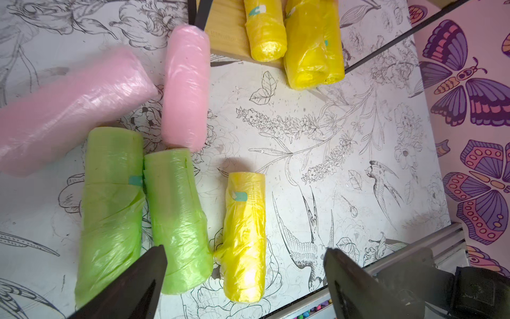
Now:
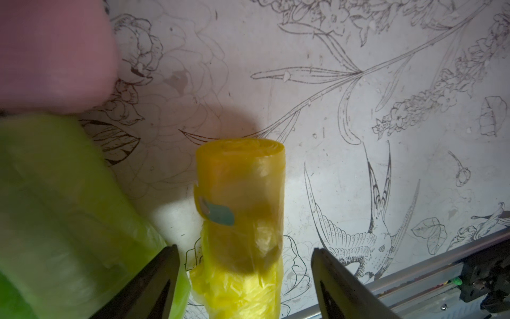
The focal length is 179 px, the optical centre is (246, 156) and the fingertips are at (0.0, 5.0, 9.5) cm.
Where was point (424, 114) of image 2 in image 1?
[324, 175]
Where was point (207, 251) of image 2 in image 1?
[233, 217]
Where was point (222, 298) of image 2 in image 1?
[238, 245]
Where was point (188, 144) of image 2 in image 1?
[220, 175]
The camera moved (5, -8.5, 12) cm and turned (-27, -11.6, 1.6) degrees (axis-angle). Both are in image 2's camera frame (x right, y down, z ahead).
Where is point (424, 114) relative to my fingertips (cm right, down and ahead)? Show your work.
Match in image 1: (324, 175)
Lens distortion: small
Without the rotation = (324, 175) rotated by (27, 11.6, -1.6) degrees = (380, 81)
Shift in x = 380 - 424 = -44 px
Pixels from centre = 380 - 246 = 134 px
Depth = (focal length * move right - pixels from centre * move ahead) / shift = (179 * 5 - 134 * 12) / (-44) = (895 - 1608) / (-44) = -713 / (-44) = 16.2 cm
Right of the camera ≈ 16.2 cm
Down from the camera ≈ -3.5 cm
From the fingertips = (right, down, depth) - fingertips = (16.2, -3.5, 16.2) - (0.0, 5.0, 9.5) = (16.2, -8.5, 6.7) cm
Between the fingers? no
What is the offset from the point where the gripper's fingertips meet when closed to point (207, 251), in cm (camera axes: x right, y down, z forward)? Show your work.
Match in image 1: (233, 217)
Lens distortion: small
Without the rotation = (233, 217) rotated by (27, 11.6, -1.6) degrees = (270, 130)
Shift in y = 130 - 251 = -121 px
Pixels from centre = 130 - 156 = -26 px
Depth = (focal length * move down - pixels from centre * move ahead) / shift = (179 * (-8.5) - (-26) * 12) / (-121) = (-1521.5 - (-312)) / (-121) = -1209.5 / (-121) = 10.0 cm
Right of the camera ≈ -2.2 cm
Down from the camera ≈ 5.0 cm
From the fingertips = (right, down, depth) - fingertips = (-2.2, 5.0, 10.0) - (0.0, 5.0, 9.5) = (-2.2, 0.0, 0.5) cm
Between the fingers? maybe
